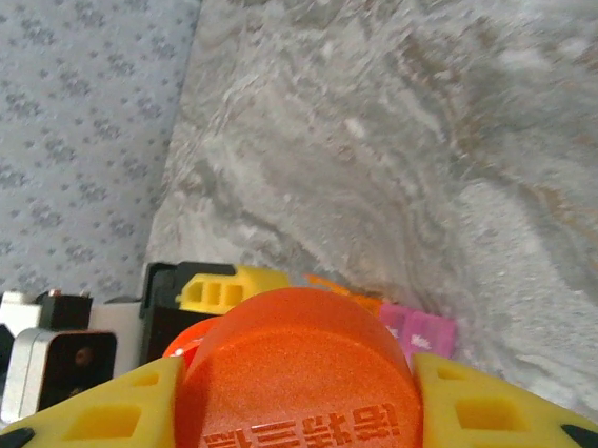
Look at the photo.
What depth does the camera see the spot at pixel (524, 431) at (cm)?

The distance from the camera to the spot at pixel (524, 431) is 6.6 centimetres.

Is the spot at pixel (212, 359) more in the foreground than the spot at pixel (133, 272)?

Yes

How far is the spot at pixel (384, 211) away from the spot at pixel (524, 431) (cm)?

Straight-line distance, the spot at pixel (384, 211) to the spot at pixel (524, 431): 31.1 centimetres.

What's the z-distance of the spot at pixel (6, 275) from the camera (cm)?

Relative to the camera, the spot at pixel (6, 275) sits at a depth of 66.9 centimetres.

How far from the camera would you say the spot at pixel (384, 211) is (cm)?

The image puts the spot at pixel (384, 211) at a depth of 37.2 centimetres.

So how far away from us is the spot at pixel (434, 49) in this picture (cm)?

The distance from the camera to the spot at pixel (434, 49) comes out to 35.6 centimetres.

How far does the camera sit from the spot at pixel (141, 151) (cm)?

The range from the camera to the spot at pixel (141, 151) is 77.2 centimetres.

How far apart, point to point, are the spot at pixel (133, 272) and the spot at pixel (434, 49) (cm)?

A straight line from the spot at pixel (133, 272) to the spot at pixel (434, 49) would be 68.1 centimetres long.

